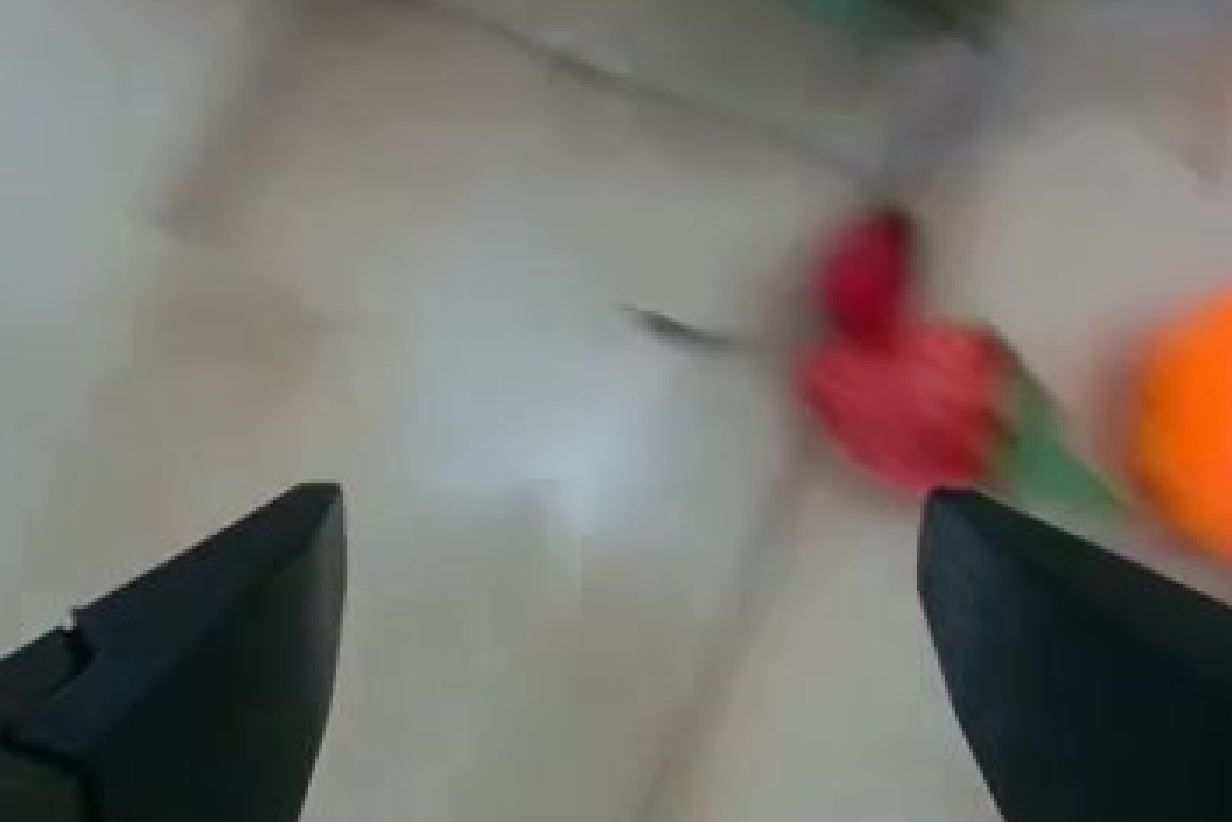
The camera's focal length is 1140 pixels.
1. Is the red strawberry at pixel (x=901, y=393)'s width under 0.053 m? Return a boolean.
True
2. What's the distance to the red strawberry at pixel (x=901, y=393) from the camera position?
Looks like 18.9 cm.
